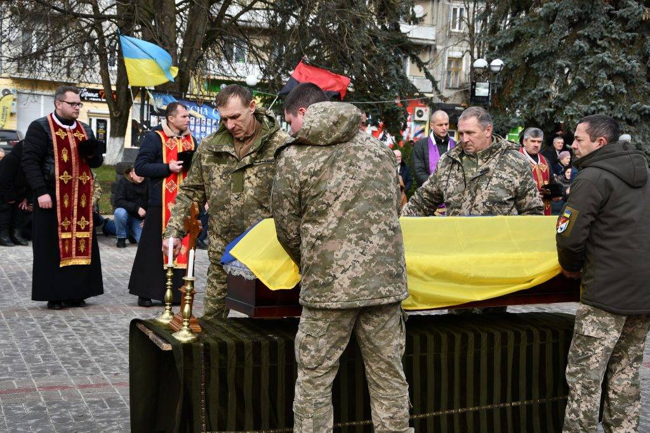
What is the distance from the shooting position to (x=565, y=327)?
4906mm

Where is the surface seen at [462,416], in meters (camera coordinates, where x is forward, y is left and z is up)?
(4.54, -0.80, -1.16)

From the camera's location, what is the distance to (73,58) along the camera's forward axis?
22.1 m

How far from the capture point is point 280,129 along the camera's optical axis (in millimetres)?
5125

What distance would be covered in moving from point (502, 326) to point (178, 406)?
2.03 meters

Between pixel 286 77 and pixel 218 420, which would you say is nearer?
pixel 218 420

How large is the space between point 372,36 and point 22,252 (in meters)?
14.4

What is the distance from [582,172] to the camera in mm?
4301

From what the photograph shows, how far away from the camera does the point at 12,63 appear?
78.1ft

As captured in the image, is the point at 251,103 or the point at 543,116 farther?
the point at 543,116

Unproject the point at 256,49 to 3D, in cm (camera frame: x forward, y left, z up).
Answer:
(2216, 194, 476)

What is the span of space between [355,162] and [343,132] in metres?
0.15

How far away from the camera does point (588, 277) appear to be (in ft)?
14.2

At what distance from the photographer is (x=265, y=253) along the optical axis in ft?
13.5

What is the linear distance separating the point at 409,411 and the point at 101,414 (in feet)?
6.52

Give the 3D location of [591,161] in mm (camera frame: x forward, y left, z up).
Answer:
(4305, -1472, 301)

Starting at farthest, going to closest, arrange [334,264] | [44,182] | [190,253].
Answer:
[44,182]
[190,253]
[334,264]

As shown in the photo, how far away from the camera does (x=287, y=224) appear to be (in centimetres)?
364

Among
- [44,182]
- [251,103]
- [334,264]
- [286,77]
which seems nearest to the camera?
[334,264]

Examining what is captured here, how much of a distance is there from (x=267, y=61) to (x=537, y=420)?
57.8 ft

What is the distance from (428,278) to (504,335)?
62 cm

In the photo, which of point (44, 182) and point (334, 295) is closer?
point (334, 295)

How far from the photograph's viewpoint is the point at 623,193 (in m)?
4.21
